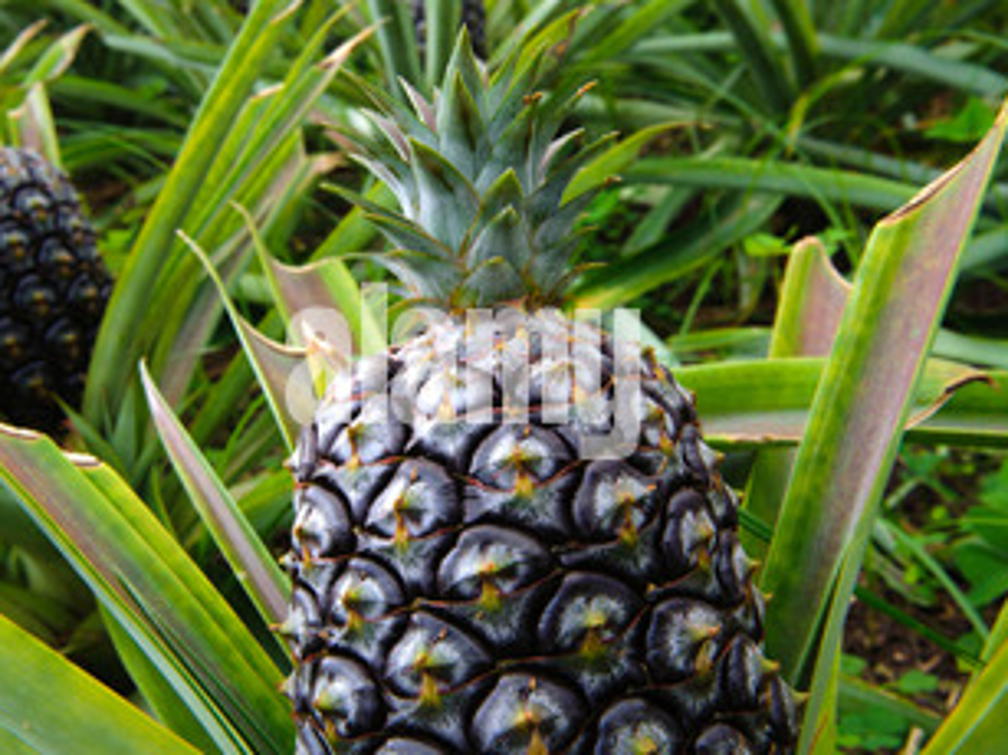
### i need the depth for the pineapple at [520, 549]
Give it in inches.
14.0 inches

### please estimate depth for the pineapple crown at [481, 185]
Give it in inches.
15.4 inches

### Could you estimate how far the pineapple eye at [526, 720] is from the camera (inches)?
13.9 inches

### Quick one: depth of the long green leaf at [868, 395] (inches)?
15.5 inches

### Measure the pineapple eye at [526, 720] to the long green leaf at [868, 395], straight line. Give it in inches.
4.8 inches

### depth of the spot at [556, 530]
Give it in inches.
14.1 inches

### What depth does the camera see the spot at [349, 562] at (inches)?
14.6 inches

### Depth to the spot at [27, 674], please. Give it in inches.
13.5 inches

